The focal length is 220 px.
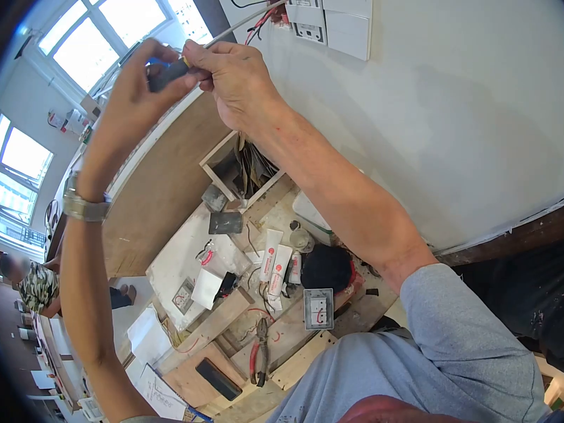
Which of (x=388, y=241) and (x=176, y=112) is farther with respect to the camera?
(x=176, y=112)

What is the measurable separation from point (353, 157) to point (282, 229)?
0.322m

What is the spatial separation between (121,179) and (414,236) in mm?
754

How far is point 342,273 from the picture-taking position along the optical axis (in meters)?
0.560

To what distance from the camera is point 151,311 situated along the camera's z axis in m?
0.733

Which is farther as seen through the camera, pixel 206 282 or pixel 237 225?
pixel 237 225

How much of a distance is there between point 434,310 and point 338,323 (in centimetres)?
47.0

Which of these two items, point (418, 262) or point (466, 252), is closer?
point (418, 262)

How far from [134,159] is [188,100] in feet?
0.797

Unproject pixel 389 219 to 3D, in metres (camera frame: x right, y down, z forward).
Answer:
(0.127, 0.010, 0.235)

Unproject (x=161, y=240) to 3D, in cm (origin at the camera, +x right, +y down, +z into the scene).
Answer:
(-49.1, 11.5, 77.4)

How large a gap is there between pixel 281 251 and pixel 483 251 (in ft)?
1.914

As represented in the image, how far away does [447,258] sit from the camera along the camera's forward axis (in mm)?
543

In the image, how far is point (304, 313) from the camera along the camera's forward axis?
553 mm

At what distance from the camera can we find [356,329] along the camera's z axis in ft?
1.817

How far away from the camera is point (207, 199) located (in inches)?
30.88

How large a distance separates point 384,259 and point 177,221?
0.765 meters

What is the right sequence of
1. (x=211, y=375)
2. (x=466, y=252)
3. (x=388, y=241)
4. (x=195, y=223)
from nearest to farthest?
(x=388, y=241), (x=466, y=252), (x=211, y=375), (x=195, y=223)

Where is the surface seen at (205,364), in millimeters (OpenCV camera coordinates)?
(-265, 498, 550)

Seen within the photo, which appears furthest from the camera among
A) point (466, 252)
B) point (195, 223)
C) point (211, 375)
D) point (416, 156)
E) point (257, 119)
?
point (195, 223)

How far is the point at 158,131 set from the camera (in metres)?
0.542

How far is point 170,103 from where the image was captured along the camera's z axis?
189mm

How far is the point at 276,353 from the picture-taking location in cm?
54.8
